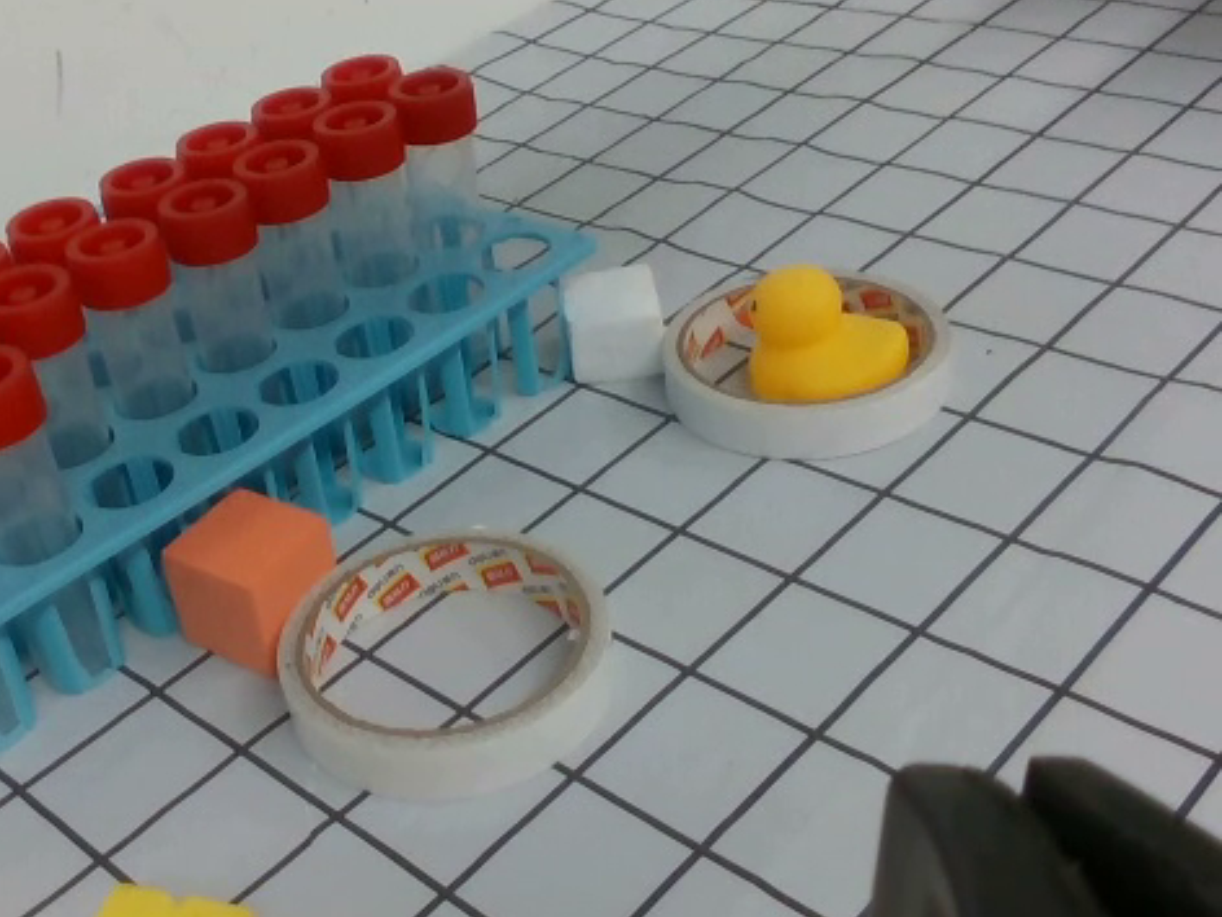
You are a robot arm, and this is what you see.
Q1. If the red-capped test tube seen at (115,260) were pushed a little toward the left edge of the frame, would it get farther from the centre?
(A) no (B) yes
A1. B

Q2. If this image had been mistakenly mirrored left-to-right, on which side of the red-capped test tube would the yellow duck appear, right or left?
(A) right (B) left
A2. B

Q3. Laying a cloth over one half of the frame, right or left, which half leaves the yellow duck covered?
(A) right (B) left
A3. A

